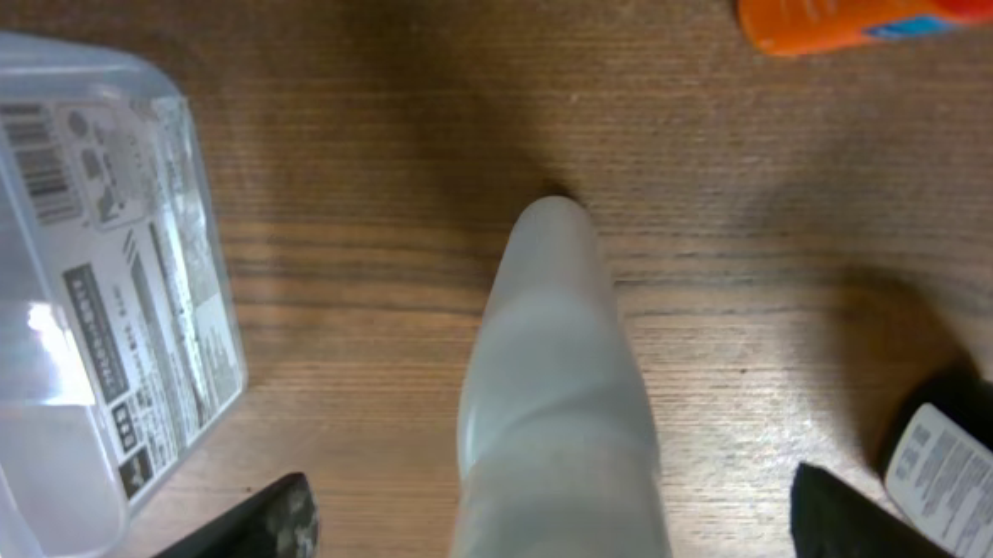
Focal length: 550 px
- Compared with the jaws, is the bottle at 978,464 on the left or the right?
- Relative to the gripper, the bottle at 978,464 is on the right.
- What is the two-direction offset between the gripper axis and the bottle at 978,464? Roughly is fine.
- The alignment correction needed for the bottle at 978,464 in the gripper's frame is 12 cm right and 3 cm down.
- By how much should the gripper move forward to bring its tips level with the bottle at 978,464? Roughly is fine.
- To be level with the bottle at 978,464, the gripper must still advance 5 cm.
